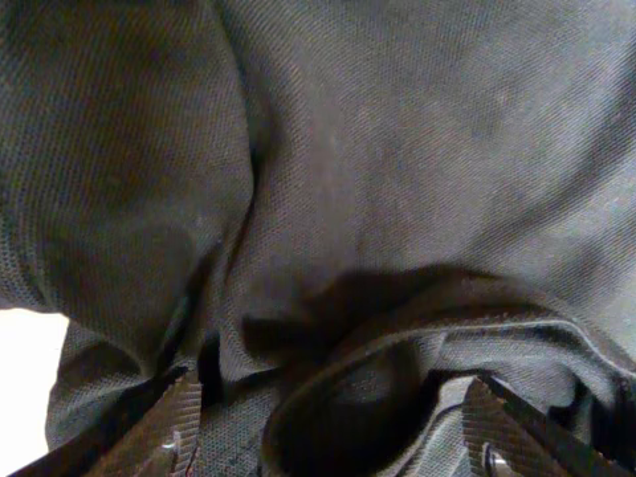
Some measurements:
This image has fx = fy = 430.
farther object (point [424, 449] | point [174, 114]): Point [424, 449]
point [424, 253] observed depth: 12.5 centimetres
camera range to point [628, 21]: 10.7 centimetres
closest to lens, point [577, 190] or point [159, 200]: Point [159, 200]
depth to point [419, 378]: 11.5 centimetres
point [419, 378] / point [628, 21] distance: 10.8 centimetres
straight-line distance point [424, 253] to point [577, 190]: 4.8 centimetres
